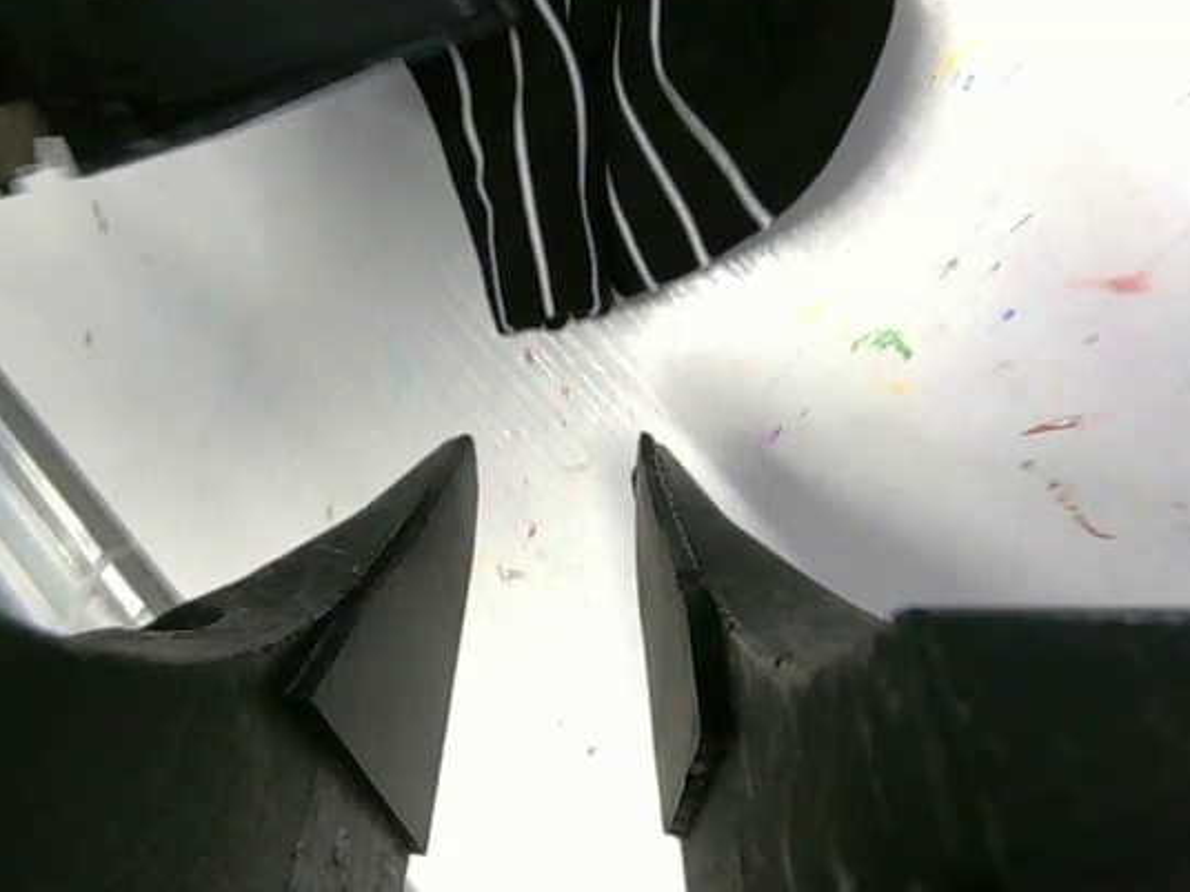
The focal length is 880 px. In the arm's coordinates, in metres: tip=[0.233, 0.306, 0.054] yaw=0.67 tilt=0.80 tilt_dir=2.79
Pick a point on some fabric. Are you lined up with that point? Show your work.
Fabric: at (678, 80)
Spot straight below the gripper: (661, 401)
Error right in the picture ≈ 0.005 m
Error up in the picture ≈ 0.065 m
Picture right, in the arm's axes = (cos(yaw), sin(yaw)) = (cos(0.67), sin(0.67)) = (0.784, 0.621)
Picture up, in the arm's axes = (-sin(yaw), cos(yaw)) = (-0.621, 0.784)
Move = error right × picture right + error up × picture up = 0.005 × (0.784, 0.621) + 0.065 × (-0.621, 0.784) = (-0.036, 0.054) m
Goal = tip + move = (0.233, 0.306) + (-0.036, 0.054) = (0.197, 0.360) m
Distance to move = √((-0.036)² + 0.054²) = 0.065 m
Lined up (within 0.02 m)? 0.065 ≥ 0.02, so no
